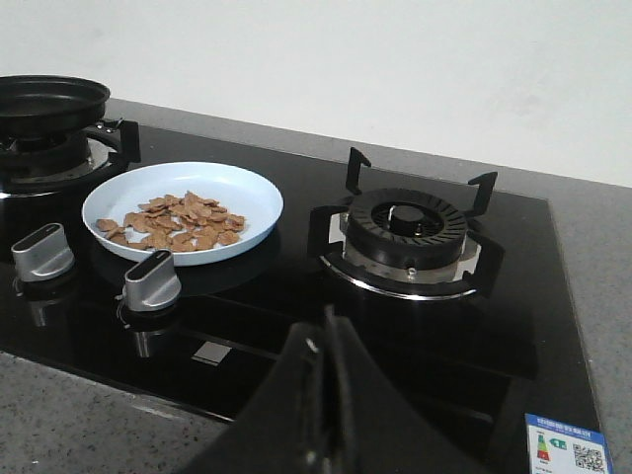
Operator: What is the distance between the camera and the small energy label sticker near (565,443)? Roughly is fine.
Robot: I'd say 29 centimeters.
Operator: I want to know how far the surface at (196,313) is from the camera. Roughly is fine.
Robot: 36 centimeters or so.
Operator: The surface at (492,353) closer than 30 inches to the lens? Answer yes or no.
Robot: yes
